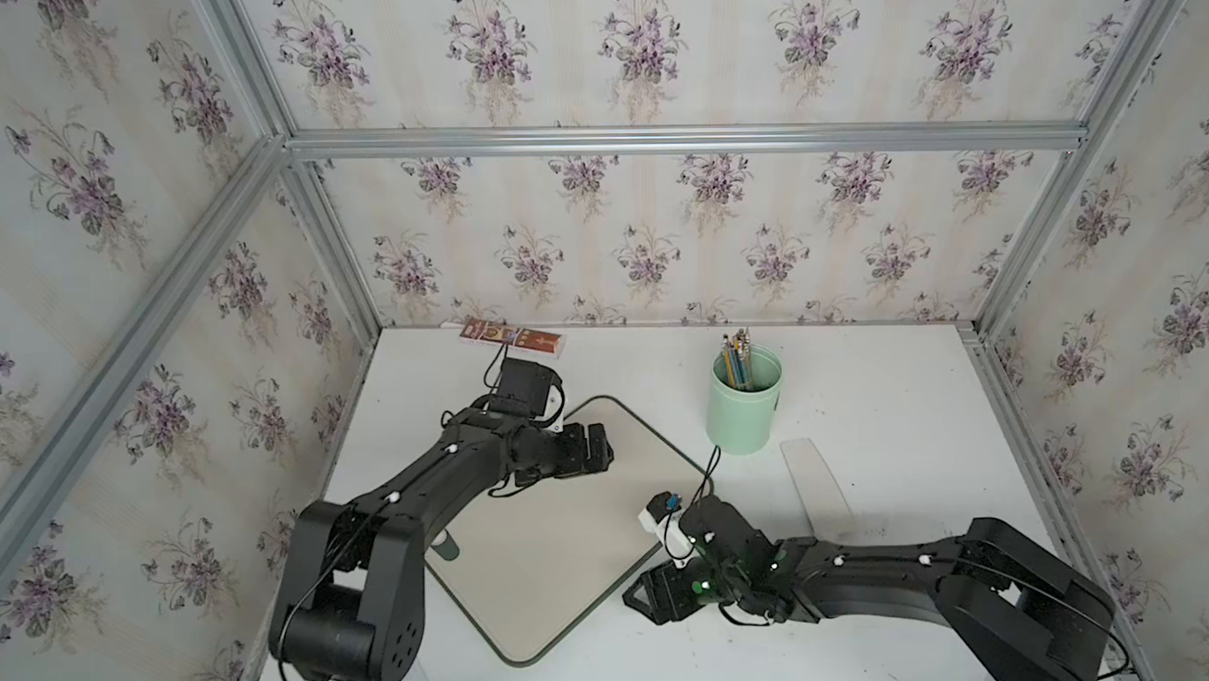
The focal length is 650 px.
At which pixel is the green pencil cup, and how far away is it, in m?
(739, 420), 1.016 m
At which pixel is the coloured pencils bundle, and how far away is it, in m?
(736, 351), 0.954 m
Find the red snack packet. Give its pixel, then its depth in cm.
(475, 330), 120.5 cm
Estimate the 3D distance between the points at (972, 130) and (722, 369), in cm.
51.1
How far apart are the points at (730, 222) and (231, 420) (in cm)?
81.5
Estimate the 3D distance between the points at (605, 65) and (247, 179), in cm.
51.1
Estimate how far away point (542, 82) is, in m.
0.934
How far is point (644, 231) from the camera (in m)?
1.135
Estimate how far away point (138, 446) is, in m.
0.721
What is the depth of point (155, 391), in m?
0.745
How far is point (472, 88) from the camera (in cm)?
93.8
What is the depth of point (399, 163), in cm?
102.5
